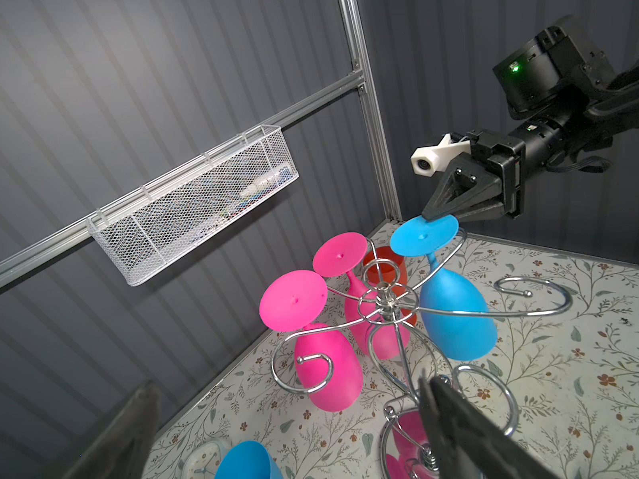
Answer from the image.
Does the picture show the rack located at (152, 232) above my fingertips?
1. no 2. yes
2. yes
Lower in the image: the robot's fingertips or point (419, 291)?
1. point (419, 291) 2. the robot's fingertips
2. the robot's fingertips
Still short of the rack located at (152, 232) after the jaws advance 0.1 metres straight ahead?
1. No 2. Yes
2. Yes
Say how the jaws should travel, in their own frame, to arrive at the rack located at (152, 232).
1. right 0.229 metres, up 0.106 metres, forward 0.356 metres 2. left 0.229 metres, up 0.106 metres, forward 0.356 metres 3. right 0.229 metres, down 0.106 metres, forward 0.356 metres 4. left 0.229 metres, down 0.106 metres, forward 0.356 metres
4. left 0.229 metres, down 0.106 metres, forward 0.356 metres
